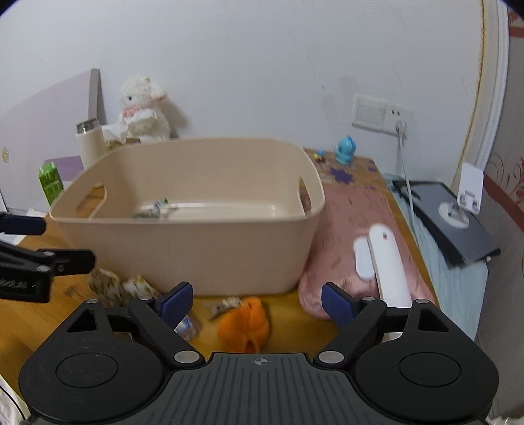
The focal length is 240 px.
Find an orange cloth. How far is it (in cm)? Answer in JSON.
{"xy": [242, 331], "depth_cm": 21.3}
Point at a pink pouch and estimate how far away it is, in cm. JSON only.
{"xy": [353, 207], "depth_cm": 28.9}
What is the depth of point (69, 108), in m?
0.55
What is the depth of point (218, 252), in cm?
20.8
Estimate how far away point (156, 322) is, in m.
0.07
